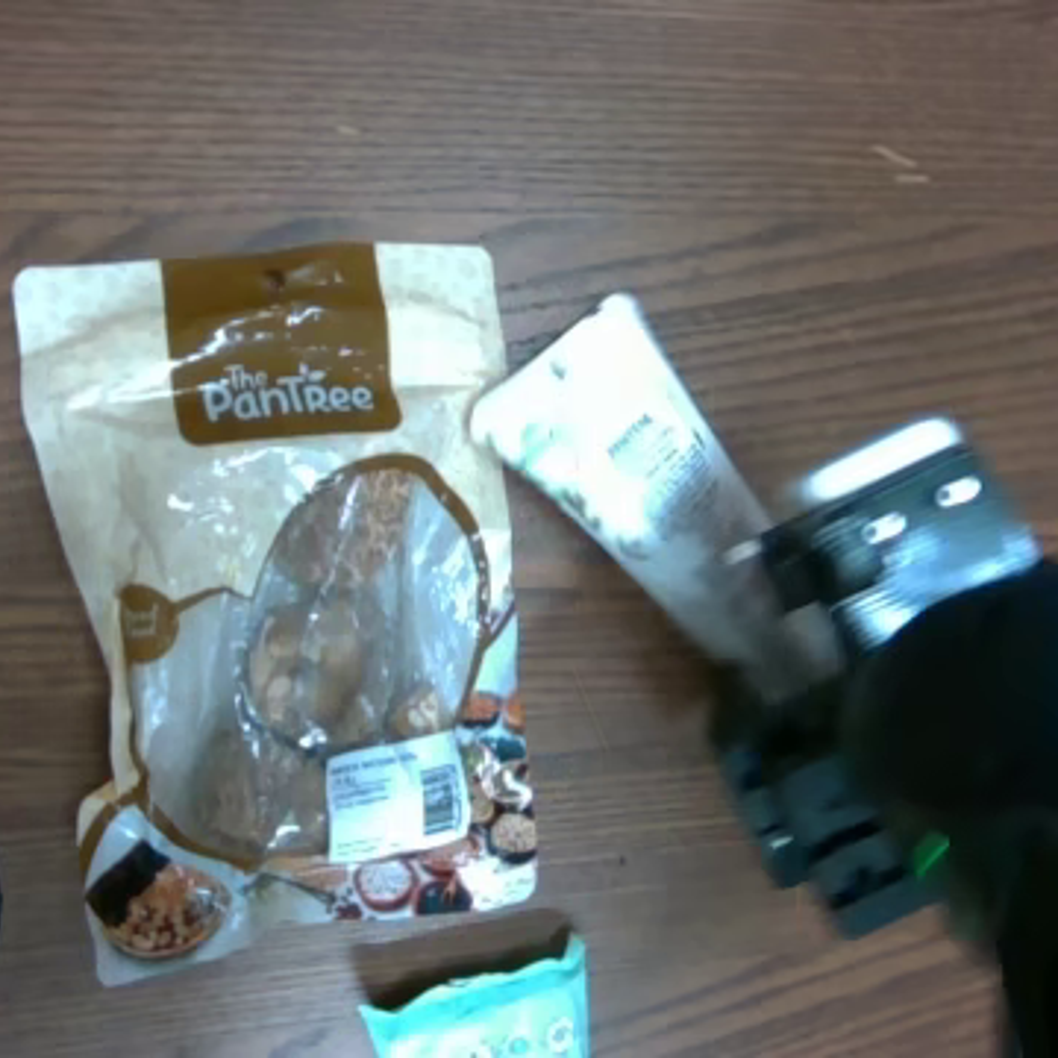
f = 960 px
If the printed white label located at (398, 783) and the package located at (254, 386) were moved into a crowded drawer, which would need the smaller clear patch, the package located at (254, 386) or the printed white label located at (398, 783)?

The printed white label

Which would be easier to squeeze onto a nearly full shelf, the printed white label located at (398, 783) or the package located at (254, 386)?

The printed white label

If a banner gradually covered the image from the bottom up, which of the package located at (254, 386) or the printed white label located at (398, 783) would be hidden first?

The printed white label

